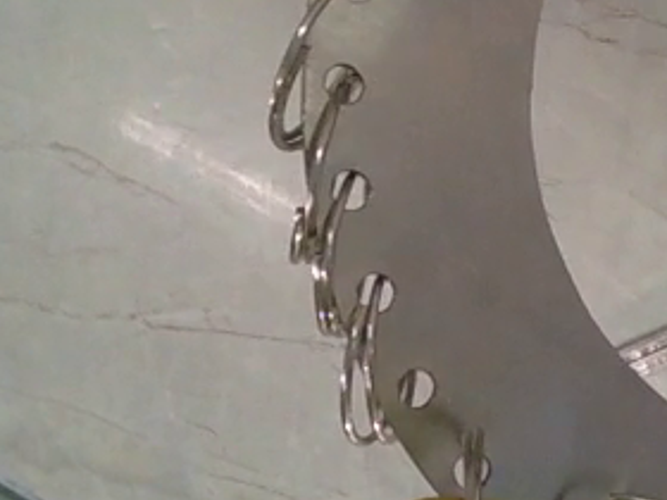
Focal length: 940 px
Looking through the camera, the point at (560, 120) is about 0.18 m away.
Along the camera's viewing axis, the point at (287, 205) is 0.20 m out.
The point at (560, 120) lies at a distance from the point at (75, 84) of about 0.11 m.
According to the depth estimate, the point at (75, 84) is 0.21 m from the camera.
